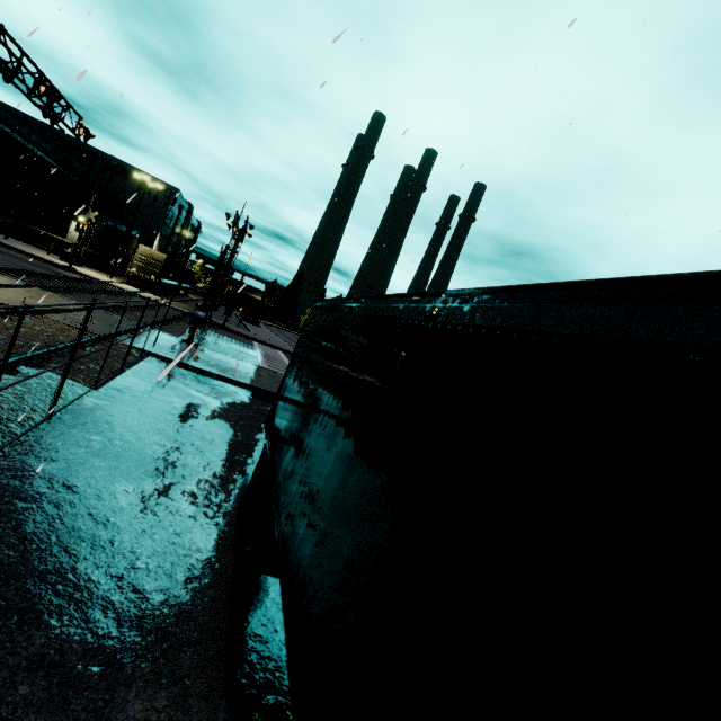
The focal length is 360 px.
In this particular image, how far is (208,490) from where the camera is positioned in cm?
655

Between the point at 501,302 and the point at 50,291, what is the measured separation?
831 inches

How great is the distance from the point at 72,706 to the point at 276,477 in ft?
8.68

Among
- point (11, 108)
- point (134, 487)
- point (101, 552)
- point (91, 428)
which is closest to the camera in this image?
point (101, 552)

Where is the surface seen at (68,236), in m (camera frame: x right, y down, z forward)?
(-34.90, -14.86, 43.03)

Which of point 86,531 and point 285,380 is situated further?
point 285,380

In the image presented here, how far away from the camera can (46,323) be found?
11.1m

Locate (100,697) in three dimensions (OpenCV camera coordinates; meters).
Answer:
(-2.12, 2.75, 2.94)

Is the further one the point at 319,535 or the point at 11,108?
the point at 11,108

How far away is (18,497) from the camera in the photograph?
165 inches

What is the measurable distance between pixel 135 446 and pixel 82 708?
446 centimetres

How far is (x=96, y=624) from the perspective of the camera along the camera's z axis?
3.49m

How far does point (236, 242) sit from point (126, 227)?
96.8 ft

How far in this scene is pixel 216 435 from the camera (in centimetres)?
915

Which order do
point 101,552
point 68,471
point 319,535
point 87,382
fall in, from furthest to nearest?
point 87,382 → point 68,471 → point 101,552 → point 319,535

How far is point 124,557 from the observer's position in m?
4.39

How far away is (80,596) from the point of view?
3631mm

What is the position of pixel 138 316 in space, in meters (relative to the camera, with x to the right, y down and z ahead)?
(-12.51, -2.50, 20.27)

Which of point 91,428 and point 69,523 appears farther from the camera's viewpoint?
point 91,428

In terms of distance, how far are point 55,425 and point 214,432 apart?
3636 millimetres

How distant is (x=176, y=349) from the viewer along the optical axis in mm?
14891

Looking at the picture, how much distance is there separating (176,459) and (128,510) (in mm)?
2092

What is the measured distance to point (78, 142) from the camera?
176ft
